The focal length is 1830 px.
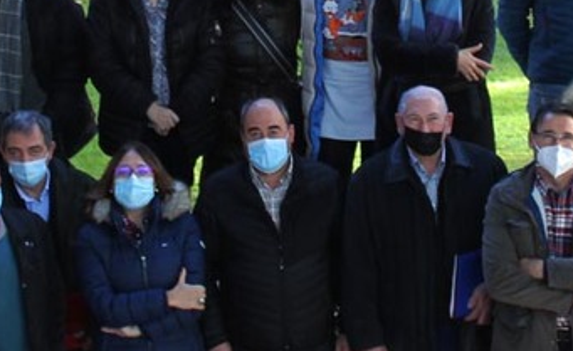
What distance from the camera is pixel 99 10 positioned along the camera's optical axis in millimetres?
7871

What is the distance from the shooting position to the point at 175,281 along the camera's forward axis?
22.8ft

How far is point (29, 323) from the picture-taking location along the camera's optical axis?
22.5ft

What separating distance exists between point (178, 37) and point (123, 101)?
364mm

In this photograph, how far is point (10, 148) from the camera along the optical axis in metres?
7.05

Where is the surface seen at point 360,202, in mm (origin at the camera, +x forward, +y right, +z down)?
(7118, 287, 105)

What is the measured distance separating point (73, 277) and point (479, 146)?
171cm

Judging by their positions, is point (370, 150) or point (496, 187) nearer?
point (496, 187)

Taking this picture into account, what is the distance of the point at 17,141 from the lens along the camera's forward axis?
7.02m

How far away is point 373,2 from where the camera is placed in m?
7.92

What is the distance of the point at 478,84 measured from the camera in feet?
26.1

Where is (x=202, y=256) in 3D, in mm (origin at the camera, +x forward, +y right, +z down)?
(7033, -323, 310)

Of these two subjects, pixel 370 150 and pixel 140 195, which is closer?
pixel 140 195

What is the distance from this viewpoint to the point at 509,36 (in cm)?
846

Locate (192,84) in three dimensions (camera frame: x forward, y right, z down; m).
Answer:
(7.86, -0.40, -0.39)

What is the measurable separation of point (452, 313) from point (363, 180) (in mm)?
620

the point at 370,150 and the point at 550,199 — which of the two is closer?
the point at 550,199

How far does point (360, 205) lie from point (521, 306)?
738mm

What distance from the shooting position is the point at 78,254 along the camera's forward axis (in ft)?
22.8

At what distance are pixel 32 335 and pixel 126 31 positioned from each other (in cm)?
159

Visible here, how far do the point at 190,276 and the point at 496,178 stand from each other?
1.27 meters
